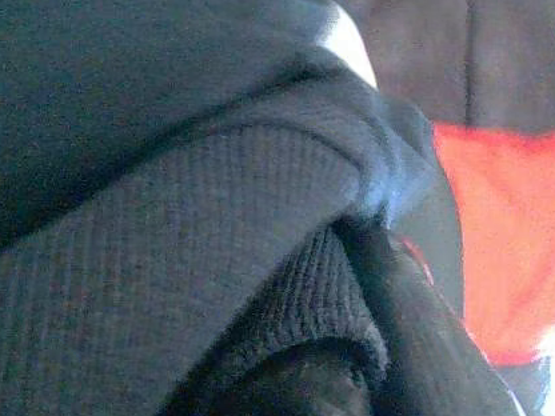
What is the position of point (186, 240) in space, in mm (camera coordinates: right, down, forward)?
(-9, 3, 54)

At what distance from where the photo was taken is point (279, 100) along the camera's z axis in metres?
0.063

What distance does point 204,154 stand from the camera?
57mm

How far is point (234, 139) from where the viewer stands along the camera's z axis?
0.193 ft

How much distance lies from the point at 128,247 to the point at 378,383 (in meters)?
0.030

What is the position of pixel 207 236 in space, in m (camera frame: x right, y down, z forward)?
(-0.007, 0.003, 0.055)

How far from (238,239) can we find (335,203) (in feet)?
0.045

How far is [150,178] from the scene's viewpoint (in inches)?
2.20

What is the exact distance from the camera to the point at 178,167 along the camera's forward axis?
0.185 feet

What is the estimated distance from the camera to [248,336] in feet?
0.186

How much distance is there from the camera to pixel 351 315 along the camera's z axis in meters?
0.057

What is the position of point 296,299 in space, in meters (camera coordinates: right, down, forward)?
(0.002, 0.010, 0.058)

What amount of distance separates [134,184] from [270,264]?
0.017 meters

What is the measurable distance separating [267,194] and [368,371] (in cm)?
2.2

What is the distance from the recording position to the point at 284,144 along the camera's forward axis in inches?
2.37

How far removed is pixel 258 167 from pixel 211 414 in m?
0.027

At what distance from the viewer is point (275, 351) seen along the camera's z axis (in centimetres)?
5.6
